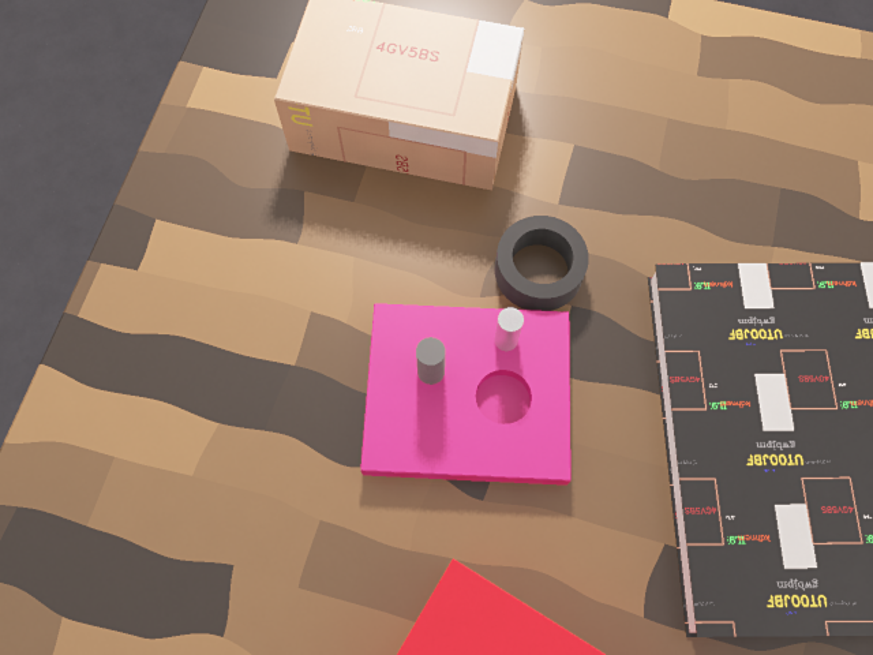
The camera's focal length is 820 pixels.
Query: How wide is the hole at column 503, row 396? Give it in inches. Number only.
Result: 1.1
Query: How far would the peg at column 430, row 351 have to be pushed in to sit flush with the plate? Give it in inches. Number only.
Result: 1.2
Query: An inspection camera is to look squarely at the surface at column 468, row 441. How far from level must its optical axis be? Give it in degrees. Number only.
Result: 90
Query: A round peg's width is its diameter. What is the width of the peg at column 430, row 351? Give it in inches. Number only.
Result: 0.5
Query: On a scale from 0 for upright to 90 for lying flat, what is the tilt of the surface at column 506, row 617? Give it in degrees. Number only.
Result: 90
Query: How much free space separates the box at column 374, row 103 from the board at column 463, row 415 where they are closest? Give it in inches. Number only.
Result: 3.0
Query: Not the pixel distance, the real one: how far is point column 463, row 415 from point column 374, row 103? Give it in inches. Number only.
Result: 6.6
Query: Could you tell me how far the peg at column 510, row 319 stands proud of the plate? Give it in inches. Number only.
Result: 1.1
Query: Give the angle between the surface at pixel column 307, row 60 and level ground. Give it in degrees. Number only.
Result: 0
